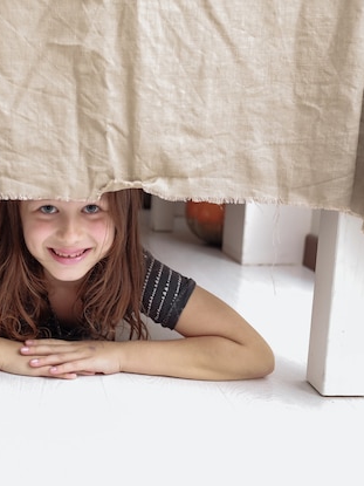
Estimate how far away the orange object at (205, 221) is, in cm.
232.6
